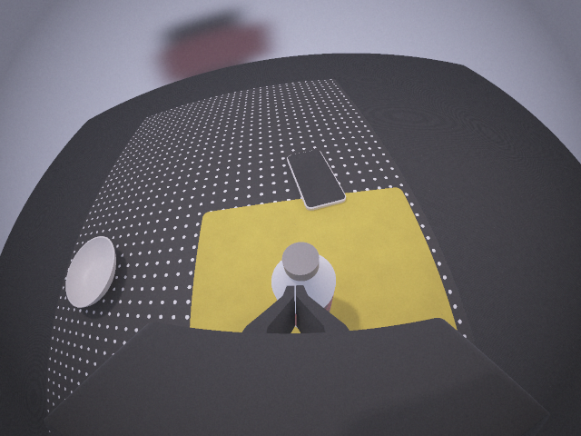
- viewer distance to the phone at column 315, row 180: 443 mm
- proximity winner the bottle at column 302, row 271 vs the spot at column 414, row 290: The bottle at column 302, row 271
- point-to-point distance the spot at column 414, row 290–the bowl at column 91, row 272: 617 mm
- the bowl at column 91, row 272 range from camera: 364 mm
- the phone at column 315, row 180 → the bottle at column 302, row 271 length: 292 mm
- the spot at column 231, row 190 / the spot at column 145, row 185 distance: 258 mm
